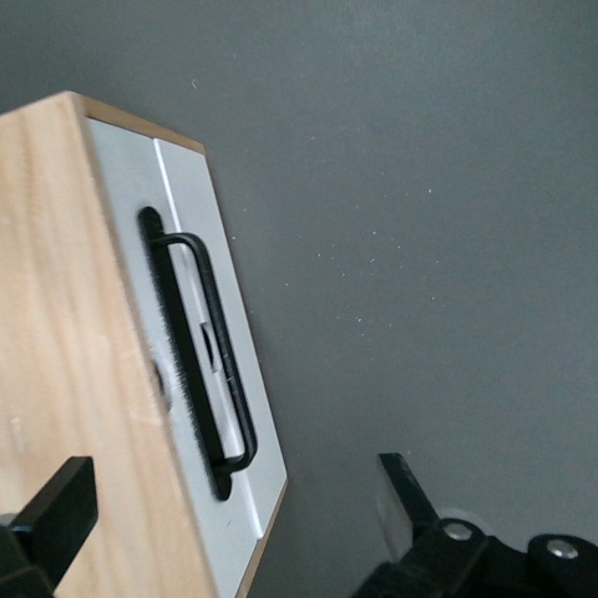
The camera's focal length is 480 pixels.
From the wrist camera view, how far is the drawer handle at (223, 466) from the fingertips? [cm] Format: JSON
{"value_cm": 16.6}
